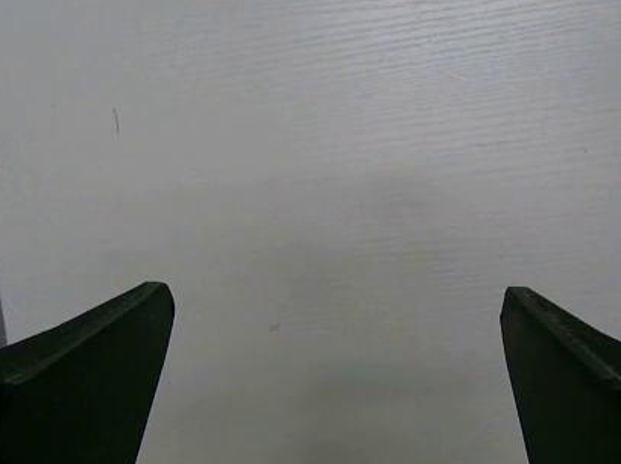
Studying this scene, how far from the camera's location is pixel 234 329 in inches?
13.01

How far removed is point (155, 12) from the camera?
324 mm

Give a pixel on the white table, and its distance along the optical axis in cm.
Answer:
(336, 90), 31.4 cm

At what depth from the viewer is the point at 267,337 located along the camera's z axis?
12.93 inches

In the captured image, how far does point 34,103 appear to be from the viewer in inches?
13.26

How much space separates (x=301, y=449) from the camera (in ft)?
1.085

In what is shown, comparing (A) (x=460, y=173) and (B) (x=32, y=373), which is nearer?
(B) (x=32, y=373)

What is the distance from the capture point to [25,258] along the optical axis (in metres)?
0.344

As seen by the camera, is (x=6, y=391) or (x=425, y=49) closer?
(x=6, y=391)

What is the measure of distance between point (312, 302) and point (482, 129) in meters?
0.129

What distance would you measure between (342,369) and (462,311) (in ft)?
0.236

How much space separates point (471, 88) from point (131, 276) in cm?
21.0

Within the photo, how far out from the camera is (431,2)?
30.4cm

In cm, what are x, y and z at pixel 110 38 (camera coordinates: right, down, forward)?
(-10.7, -10.4, 32.8)

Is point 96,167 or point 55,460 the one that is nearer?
point 55,460

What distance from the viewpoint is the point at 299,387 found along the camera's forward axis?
32.8cm

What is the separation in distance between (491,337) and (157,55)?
0.769ft

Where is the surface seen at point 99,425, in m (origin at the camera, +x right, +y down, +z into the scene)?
(-0.039, 0.036, 0.113)
